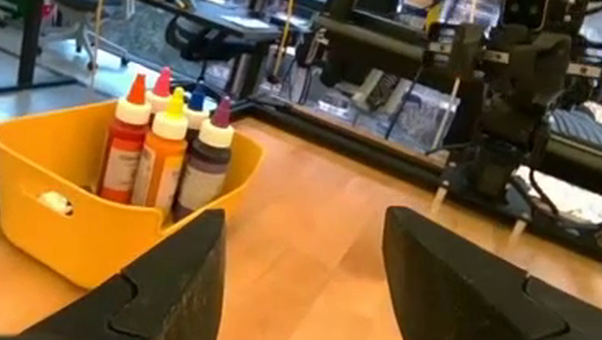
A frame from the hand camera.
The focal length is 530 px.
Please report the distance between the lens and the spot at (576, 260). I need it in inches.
I'd estimate 27.5 inches.
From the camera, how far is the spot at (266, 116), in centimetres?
I'd estimate 82.0 centimetres.
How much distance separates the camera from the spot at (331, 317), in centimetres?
Close to 42.0 centimetres.
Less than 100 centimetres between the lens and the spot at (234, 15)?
No
